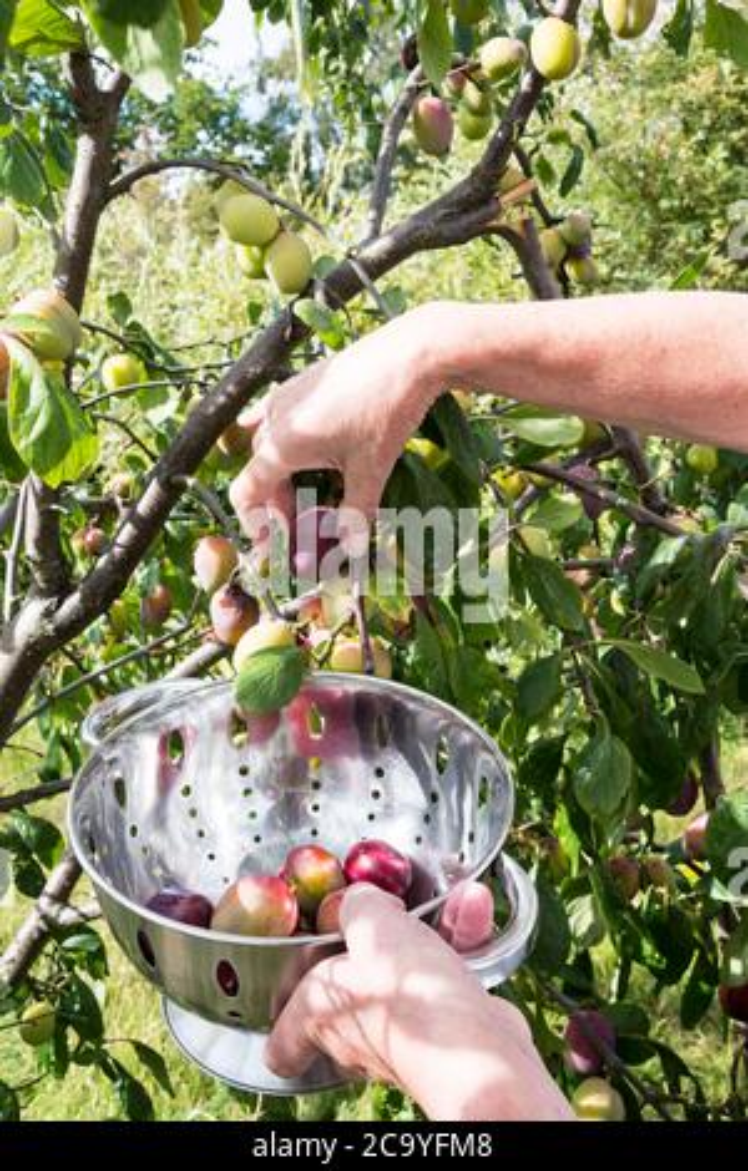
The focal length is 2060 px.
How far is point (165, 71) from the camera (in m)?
0.86
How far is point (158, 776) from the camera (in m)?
1.22
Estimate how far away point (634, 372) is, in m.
1.05
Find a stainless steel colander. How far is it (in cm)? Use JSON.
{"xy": [265, 808], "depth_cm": 126.6}
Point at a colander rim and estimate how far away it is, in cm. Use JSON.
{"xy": [280, 940], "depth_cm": 97.3}
